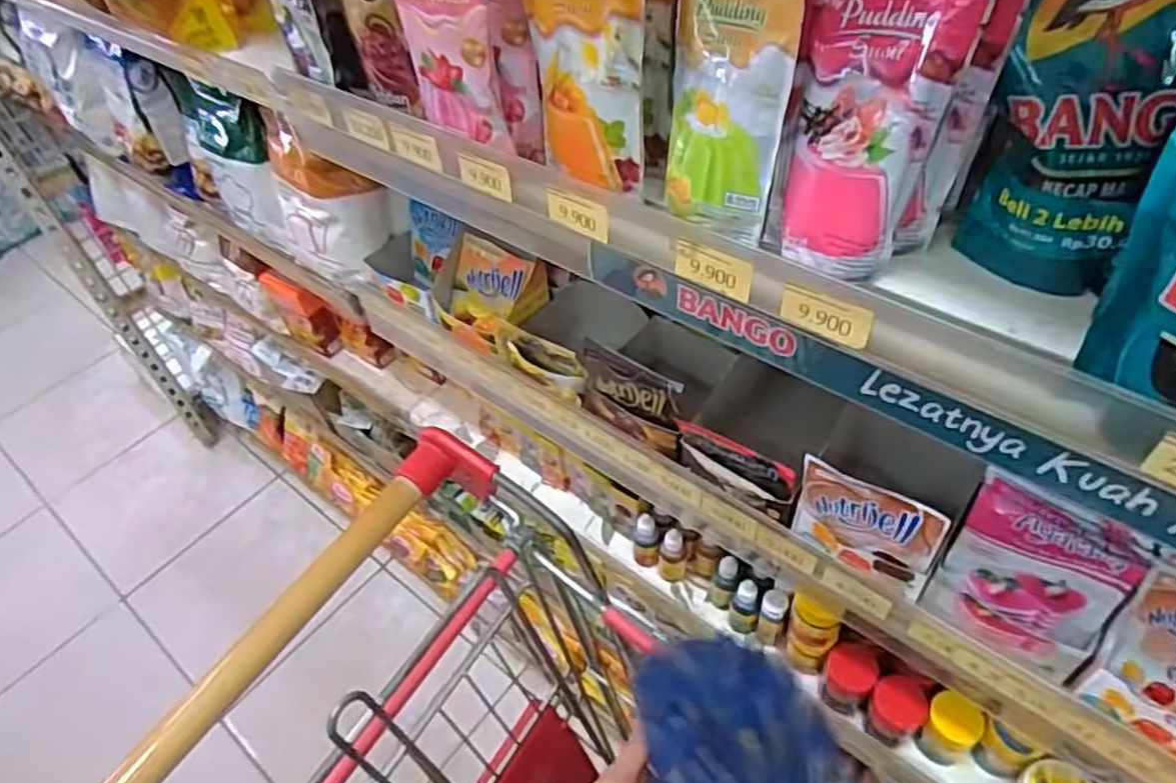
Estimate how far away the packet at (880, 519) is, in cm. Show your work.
Edges: (798, 495), (938, 557)
Actual span ≈ 10.8 cm
Span in the image = sqrt((938 - 798)^2 + (557 - 495)^2) = 153 px
Focal length ≈ 730 px
Distance = focal length * actual span / span in the image = 730 * 10.8 / 153 = 51.5 cm
